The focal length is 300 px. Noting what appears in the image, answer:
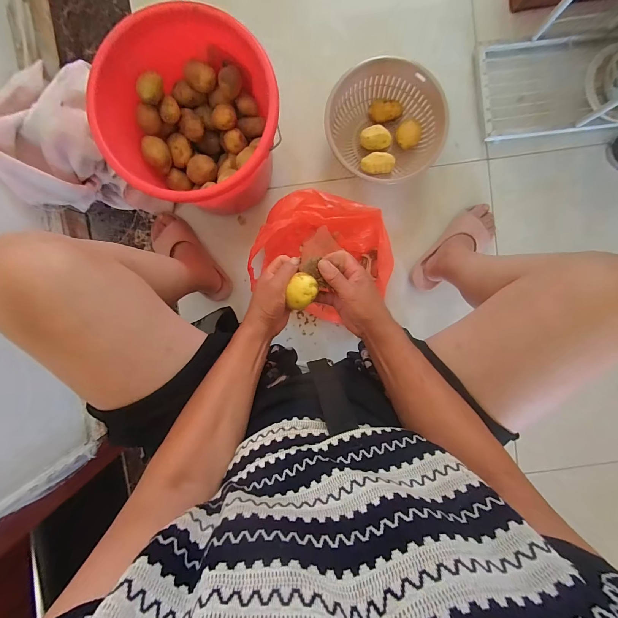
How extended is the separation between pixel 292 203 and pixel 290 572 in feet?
2.02

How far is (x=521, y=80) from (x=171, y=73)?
2.579ft

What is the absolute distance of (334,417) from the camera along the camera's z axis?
0.31 metres

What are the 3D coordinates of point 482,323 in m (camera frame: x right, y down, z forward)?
(0.209, 0.017, 0.359)

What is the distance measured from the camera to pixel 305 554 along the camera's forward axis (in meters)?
0.20

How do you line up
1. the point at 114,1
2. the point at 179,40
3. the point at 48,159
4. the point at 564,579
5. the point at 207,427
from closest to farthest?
the point at 564,579, the point at 207,427, the point at 179,40, the point at 48,159, the point at 114,1

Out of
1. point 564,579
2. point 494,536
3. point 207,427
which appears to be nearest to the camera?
point 564,579

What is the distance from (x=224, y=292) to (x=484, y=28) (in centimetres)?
86.6

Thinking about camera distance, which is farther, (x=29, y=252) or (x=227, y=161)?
(x=227, y=161)

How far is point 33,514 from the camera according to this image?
0.49m

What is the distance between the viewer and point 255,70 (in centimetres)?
49.9

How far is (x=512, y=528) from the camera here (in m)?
0.21

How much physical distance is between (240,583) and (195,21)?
28.25 inches

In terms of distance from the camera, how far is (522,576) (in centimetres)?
18.7

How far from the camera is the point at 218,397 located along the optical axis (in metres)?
0.35

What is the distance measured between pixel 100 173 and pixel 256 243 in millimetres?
361

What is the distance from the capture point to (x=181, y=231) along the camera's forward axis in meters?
0.69

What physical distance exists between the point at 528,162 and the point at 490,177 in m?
0.08

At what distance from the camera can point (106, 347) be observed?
283mm

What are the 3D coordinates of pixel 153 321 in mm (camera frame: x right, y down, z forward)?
(-173, 14, 333)

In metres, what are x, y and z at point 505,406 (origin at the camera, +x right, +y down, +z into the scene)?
(0.224, 0.111, 0.339)

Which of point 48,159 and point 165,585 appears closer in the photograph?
point 165,585
